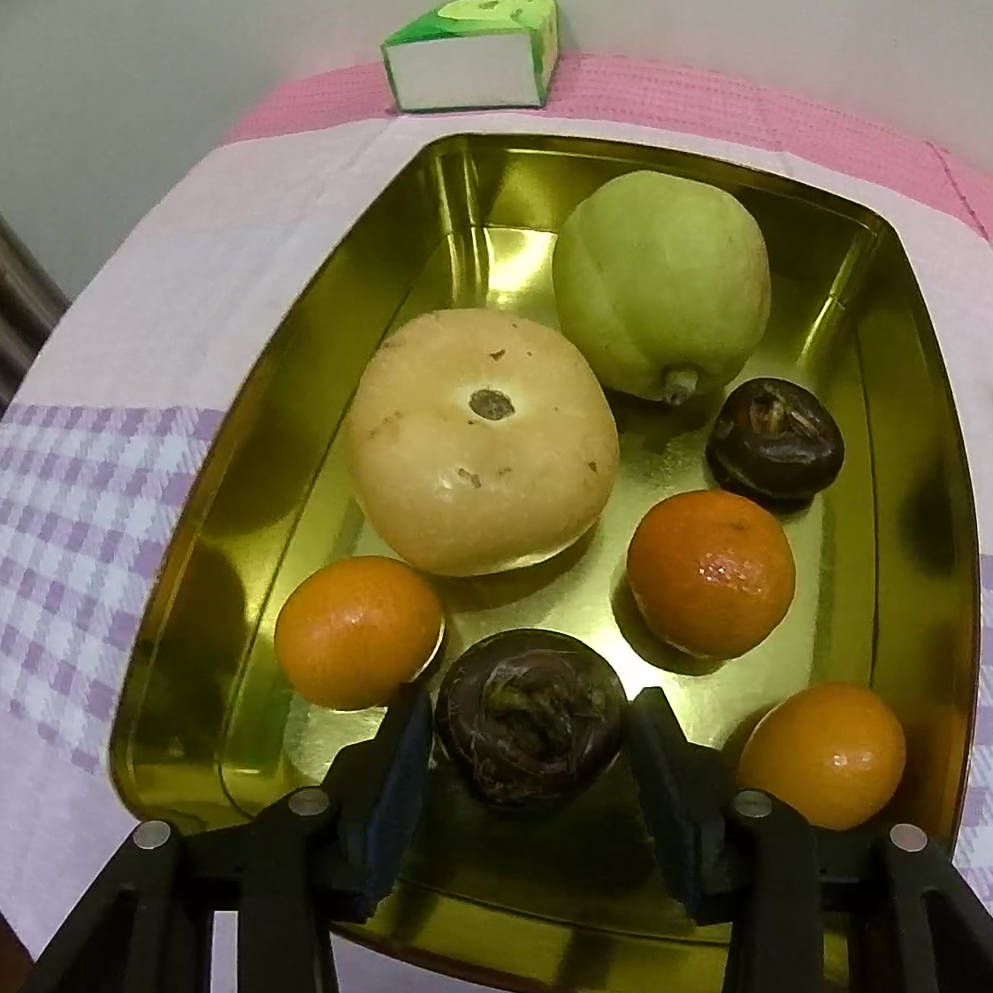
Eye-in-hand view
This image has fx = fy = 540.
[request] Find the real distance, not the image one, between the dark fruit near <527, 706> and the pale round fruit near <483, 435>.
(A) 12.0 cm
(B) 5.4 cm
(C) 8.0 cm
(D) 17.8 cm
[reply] B
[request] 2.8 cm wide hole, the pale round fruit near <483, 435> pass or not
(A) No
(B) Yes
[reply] A
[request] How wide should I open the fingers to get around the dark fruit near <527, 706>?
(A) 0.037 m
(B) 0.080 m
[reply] A
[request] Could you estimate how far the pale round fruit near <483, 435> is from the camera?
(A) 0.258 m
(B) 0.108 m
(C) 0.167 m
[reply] B
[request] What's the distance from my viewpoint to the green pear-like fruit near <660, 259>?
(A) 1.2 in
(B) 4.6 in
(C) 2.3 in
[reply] B
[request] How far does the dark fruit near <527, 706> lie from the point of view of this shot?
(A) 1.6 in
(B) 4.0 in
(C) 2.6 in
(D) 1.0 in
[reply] B
